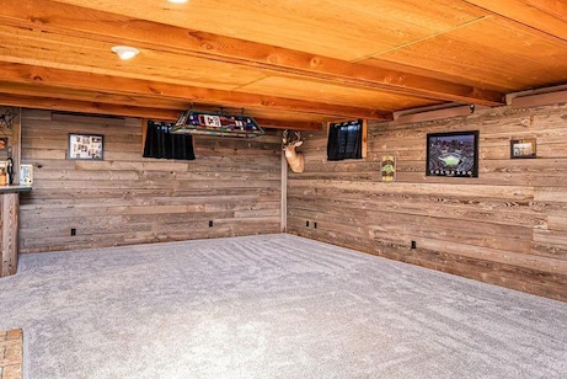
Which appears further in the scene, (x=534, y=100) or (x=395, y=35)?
(x=534, y=100)

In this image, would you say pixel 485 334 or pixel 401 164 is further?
pixel 401 164

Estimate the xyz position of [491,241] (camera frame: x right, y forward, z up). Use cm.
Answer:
(256, 517, -65)

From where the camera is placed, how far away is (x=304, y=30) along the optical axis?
9.56ft

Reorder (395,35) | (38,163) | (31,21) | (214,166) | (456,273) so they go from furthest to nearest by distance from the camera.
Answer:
(214,166) > (38,163) > (456,273) > (395,35) > (31,21)

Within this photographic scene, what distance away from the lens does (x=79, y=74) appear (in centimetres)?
427

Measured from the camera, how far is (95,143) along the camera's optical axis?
6985 millimetres

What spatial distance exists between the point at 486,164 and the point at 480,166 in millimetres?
83

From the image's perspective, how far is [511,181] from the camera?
4.98m

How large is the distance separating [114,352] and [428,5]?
3095 mm

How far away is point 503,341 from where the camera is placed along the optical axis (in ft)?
10.7

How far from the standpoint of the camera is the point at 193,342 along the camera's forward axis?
308cm

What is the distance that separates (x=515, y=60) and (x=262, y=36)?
227 centimetres

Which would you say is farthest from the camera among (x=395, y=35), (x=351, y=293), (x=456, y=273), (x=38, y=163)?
(x=38, y=163)

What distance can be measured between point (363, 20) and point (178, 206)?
5.86 metres

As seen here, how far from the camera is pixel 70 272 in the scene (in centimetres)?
516

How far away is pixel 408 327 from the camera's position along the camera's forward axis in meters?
3.50

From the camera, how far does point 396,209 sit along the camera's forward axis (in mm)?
6416

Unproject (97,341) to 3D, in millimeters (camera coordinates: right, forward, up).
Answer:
(-1420, 3063, -1160)

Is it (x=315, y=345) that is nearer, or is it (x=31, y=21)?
(x=31, y=21)

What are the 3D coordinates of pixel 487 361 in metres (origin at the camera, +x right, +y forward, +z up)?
(1.42, 2.91, -1.20)

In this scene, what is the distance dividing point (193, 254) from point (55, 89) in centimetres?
309

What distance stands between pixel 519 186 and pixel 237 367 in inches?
155
